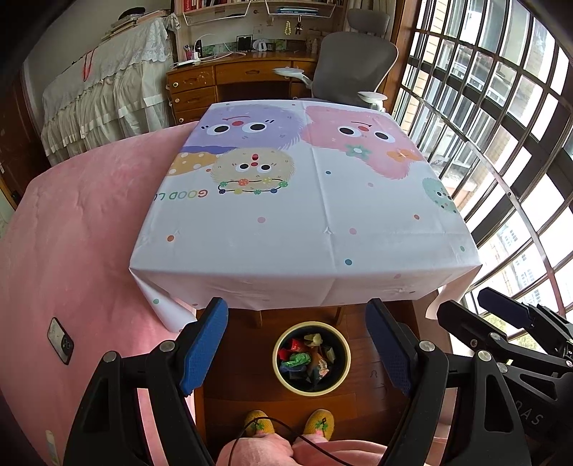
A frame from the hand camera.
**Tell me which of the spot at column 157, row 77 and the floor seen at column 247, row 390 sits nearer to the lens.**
Pretty sure it's the floor seen at column 247, row 390.

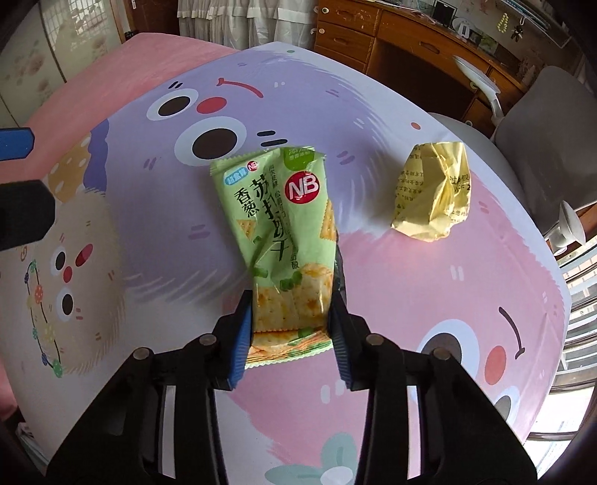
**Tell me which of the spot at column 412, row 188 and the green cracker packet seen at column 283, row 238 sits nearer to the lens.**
Pretty sure it's the green cracker packet seen at column 283, row 238.

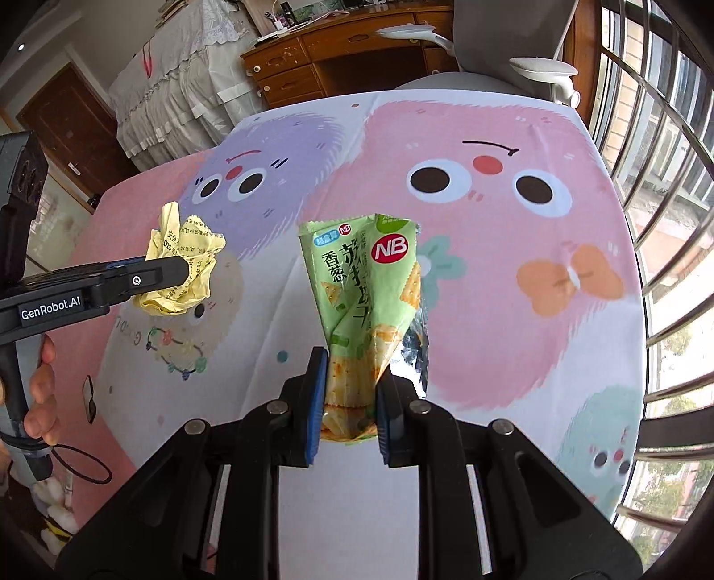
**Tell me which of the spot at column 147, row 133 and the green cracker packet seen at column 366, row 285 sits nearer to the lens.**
Pretty sure it's the green cracker packet seen at column 366, row 285.

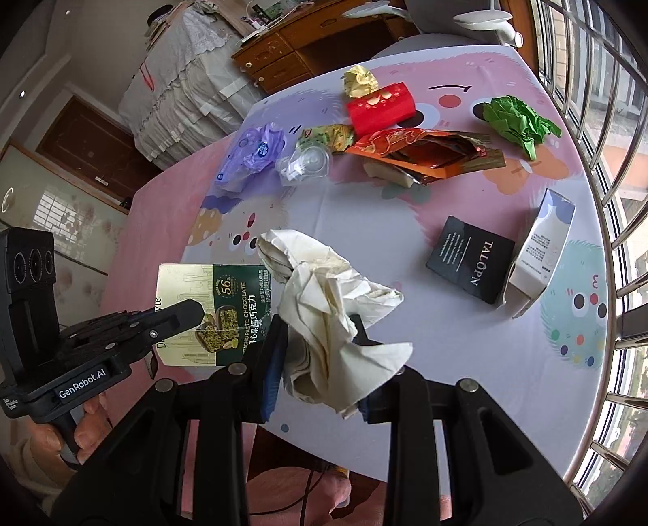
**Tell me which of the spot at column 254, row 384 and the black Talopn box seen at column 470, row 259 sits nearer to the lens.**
Pretty sure it's the spot at column 254, row 384.

